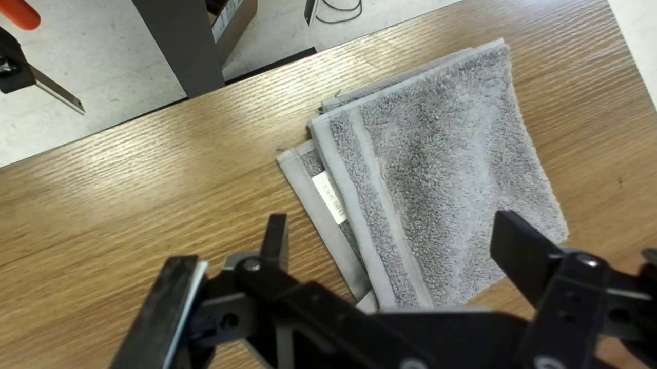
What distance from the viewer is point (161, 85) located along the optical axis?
966 mm

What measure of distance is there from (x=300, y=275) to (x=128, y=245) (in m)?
0.119

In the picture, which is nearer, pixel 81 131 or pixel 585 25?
pixel 585 25

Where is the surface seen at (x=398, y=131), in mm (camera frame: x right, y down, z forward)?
(50, -39, 272)

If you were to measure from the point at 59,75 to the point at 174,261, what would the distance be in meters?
1.071

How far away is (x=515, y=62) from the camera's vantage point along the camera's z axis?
316 mm

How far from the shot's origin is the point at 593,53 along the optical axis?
12.97 inches

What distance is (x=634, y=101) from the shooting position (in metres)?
0.333

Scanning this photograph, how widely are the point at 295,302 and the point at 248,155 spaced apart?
0.643ft

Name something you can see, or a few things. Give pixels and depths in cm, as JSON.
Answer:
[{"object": "towel", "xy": [441, 169], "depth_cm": 26.9}]

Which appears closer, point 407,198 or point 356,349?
point 356,349

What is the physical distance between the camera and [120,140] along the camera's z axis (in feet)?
0.845

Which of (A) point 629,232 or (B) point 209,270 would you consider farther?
(A) point 629,232

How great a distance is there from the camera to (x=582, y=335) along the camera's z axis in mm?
77

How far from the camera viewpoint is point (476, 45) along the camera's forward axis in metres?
0.310

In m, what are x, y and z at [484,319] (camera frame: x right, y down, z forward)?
(0.038, 0.033, 0.093)

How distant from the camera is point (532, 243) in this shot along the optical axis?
13.2 centimetres

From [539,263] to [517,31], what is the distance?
0.859 feet
